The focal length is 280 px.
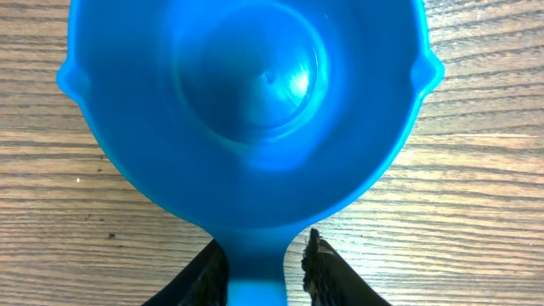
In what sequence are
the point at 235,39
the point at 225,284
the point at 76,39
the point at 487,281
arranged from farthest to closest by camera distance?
the point at 487,281, the point at 235,39, the point at 225,284, the point at 76,39

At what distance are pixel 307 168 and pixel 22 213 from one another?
0.463ft

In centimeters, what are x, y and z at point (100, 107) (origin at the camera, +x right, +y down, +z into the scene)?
(-4.6, -1.2, 7.3)

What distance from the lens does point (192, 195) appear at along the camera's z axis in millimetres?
85

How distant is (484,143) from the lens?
11.8 centimetres

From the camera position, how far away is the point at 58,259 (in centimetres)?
14.1

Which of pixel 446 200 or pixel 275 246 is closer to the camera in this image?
pixel 275 246

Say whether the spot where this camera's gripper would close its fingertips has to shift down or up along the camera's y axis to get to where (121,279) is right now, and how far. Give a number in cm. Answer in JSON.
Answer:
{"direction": "down", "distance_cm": 3.2}

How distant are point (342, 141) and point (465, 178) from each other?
69mm

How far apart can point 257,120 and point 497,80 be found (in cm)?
9.9

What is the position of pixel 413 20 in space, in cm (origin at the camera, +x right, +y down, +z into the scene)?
(3.4, -3.2, 6.5)

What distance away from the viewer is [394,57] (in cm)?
7.5

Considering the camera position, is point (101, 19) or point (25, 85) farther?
point (25, 85)

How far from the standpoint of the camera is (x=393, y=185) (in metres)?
0.125

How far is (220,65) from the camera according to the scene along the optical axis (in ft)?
0.359

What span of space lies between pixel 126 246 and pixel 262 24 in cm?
12.4

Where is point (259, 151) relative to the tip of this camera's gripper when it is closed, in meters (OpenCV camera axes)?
(-0.005, -0.034, 0.021)

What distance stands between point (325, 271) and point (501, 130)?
103 millimetres

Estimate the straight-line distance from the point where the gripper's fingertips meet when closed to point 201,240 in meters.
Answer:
0.054

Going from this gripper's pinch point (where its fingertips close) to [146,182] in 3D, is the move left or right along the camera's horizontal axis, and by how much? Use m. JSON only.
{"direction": "left", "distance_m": 0.035}

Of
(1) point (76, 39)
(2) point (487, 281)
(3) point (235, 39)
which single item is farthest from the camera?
(2) point (487, 281)

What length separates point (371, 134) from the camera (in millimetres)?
84

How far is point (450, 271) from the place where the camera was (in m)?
0.137

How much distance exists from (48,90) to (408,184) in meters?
0.163

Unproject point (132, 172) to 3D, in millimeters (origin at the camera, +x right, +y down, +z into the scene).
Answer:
(-39, 5, 76)

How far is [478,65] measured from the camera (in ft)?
0.360
